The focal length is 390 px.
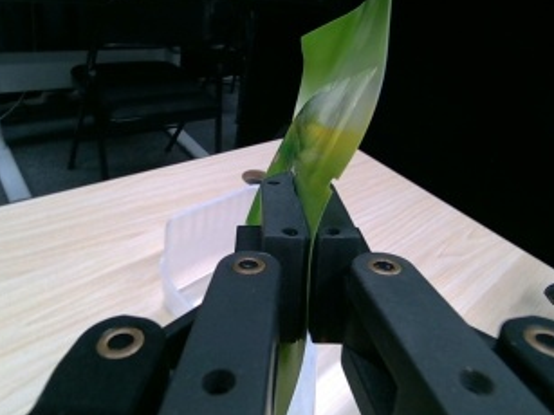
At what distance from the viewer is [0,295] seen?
355 millimetres

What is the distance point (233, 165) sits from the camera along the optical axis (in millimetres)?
623

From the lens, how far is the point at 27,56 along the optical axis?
1.46 metres

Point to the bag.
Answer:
(334, 116)

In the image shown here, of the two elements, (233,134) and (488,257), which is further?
(233,134)

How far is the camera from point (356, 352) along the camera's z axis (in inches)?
3.10

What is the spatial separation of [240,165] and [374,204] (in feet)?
0.72

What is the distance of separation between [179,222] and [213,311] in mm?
306

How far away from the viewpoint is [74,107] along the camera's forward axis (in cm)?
202.3

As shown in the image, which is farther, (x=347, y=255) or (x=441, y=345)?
(x=347, y=255)

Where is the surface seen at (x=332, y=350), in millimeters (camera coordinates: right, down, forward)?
(54, 139, 381)

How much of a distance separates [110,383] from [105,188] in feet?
1.66

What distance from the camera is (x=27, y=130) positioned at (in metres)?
1.76

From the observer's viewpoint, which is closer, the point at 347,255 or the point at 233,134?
the point at 347,255

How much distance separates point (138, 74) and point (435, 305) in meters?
1.49

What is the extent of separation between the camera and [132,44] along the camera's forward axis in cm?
111.0

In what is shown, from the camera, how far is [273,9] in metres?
1.40

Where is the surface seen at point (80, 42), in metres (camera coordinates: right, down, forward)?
(-0.889, -0.747, 1.733)
